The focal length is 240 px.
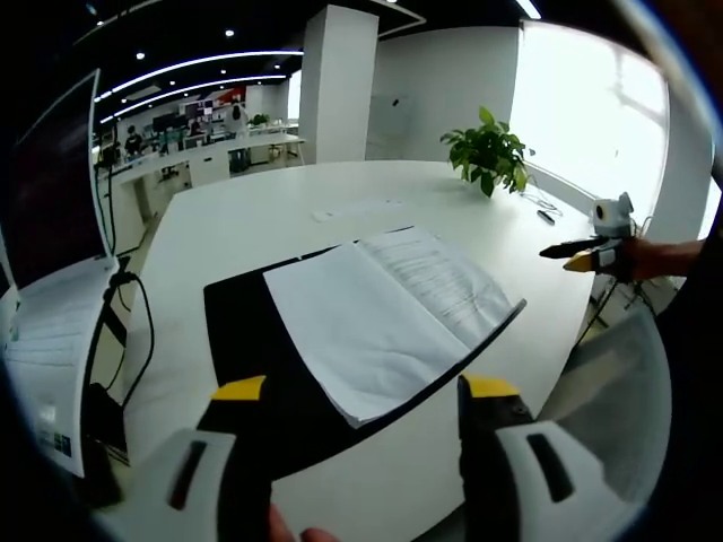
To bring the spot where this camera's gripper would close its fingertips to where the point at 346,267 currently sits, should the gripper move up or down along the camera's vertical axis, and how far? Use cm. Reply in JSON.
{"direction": "up", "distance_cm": 6.5}

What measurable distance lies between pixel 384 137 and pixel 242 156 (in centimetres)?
264.6

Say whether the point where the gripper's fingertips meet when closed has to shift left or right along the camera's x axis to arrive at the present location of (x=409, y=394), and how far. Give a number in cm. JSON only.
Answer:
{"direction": "right", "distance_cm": 4.7}

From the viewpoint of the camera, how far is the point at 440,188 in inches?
35.17

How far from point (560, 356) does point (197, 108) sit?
5511mm

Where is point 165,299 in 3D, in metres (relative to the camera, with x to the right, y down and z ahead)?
(-0.346, 0.050, 0.306)

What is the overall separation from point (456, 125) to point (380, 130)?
4.317 feet

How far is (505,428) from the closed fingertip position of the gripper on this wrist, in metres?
0.074

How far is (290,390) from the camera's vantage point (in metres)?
0.231

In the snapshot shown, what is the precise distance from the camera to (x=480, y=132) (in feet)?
2.478

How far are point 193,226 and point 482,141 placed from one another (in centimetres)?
104.5

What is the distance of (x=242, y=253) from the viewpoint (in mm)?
430

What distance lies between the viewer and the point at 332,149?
2672mm

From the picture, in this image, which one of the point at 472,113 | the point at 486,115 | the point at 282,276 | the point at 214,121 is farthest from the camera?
the point at 214,121

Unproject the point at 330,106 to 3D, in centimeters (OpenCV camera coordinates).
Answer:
(-39.5, -192.9, 229.4)

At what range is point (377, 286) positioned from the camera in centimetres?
37.2

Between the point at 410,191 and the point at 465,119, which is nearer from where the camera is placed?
the point at 410,191

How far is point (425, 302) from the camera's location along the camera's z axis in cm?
34.9

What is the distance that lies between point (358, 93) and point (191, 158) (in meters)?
2.060

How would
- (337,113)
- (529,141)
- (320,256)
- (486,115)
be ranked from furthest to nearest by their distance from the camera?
(337,113) > (529,141) > (486,115) > (320,256)

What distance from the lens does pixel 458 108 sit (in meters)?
2.163

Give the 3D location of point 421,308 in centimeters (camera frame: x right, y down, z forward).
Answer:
(8.4, 5.5, 33.7)

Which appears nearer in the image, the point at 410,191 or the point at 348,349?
the point at 348,349

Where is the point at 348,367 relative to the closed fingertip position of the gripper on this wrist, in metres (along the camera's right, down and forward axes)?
(-0.022, 0.053, 0.144)

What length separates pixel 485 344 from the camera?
298 millimetres

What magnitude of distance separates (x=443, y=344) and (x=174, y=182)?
5466mm

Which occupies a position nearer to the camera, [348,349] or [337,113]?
[348,349]
